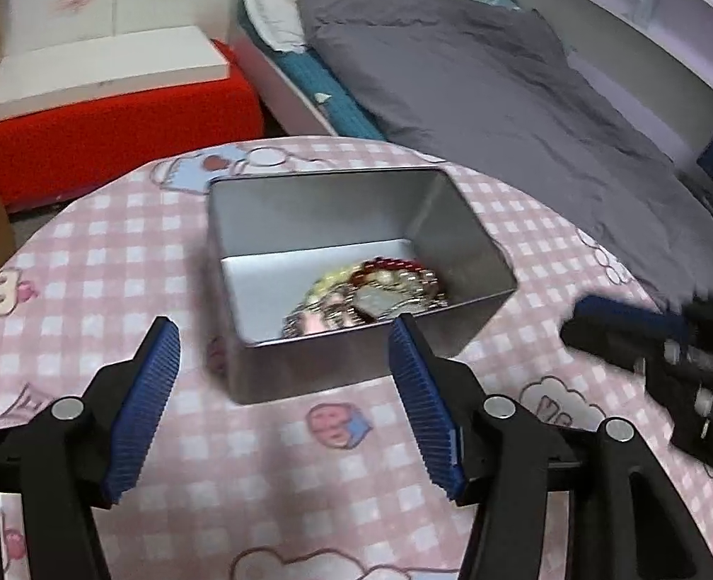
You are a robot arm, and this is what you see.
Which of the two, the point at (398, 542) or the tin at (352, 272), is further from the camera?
the tin at (352, 272)
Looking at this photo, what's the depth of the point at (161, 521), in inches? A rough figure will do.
~6 inches
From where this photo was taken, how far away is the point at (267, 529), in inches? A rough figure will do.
~7 inches
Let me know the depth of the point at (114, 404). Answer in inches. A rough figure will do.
~3 inches
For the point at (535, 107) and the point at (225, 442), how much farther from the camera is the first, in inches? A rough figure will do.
~31 inches
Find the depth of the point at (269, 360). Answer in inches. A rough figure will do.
~7 inches
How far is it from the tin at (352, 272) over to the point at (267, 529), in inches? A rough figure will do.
~6 inches
